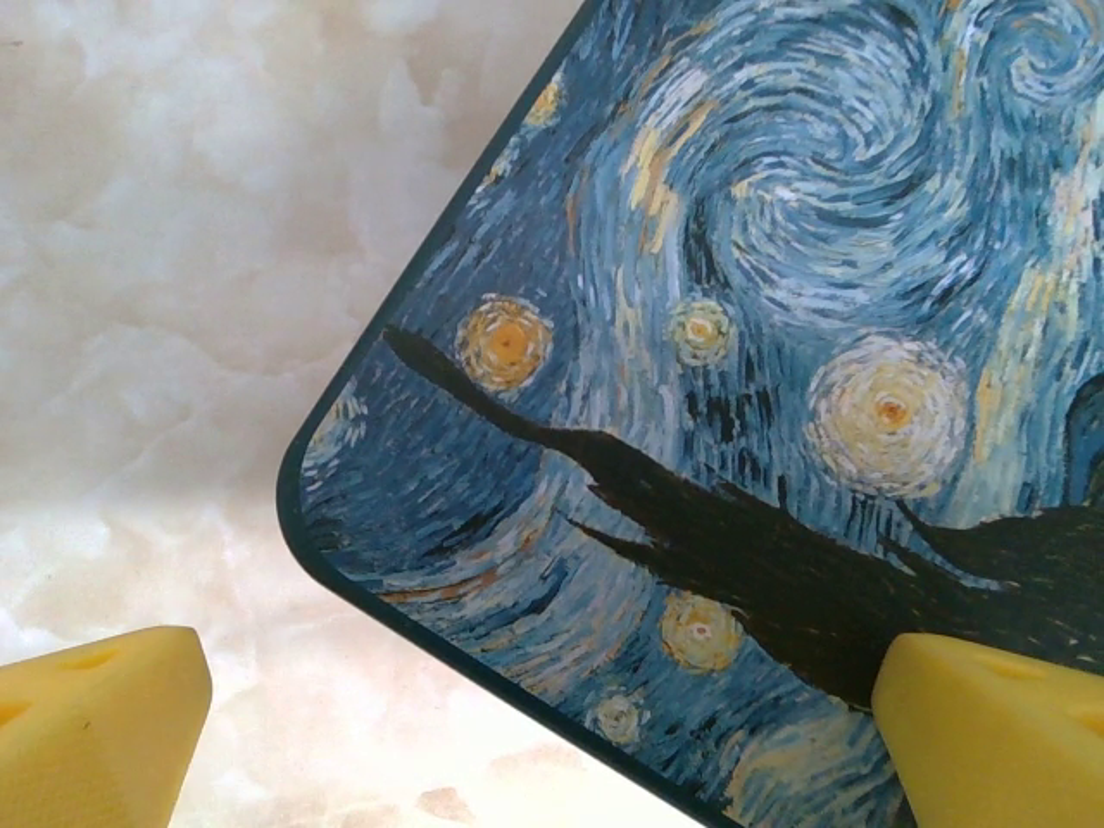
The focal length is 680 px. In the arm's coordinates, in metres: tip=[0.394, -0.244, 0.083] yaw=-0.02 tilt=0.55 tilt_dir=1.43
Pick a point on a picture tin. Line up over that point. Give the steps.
Picture tin: at (725, 397)
Going straight down, the gripper lands at: (546, 667)
Error right in the picture: about 0.023 m
Error up in the picture: about 0.037 m
Picture right, in the arm's axes = (cos(yaw), sin(yaw)) = (cos(-0.02), sin(-0.02)) = (1.000, -0.020)
Picture up, in the arm's axes = (-sin(yaw), cos(yaw)) = (0.020, 1.000)
Move = error right * picture right + error up * picture up = 0.023 * (1.000, -0.020) + 0.037 * (0.020, 1.000) = (0.024, 0.037) m
Goal = tip + move = (0.394, -0.244) + (0.024, 0.037) = (0.418, -0.207) m
Distance to move = sqrt(0.024^2 + 0.037^2) = 0.044 m
Already lined up (within 0.02 m)? 0.044 >= 0.02, so no
